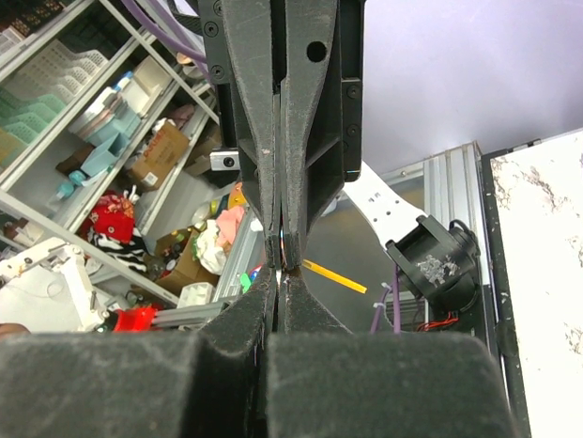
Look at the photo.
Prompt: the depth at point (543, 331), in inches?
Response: Maybe 16.2 in.

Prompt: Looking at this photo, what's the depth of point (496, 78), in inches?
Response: 21.4 in or so.

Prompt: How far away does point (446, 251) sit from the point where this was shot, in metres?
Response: The camera is 0.397 m from point (446, 251).

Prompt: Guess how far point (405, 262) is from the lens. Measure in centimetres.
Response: I'd say 40.9 cm.

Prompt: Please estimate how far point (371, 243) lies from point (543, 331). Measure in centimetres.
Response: The distance is about 29.4 cm.

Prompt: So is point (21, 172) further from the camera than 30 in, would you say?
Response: yes

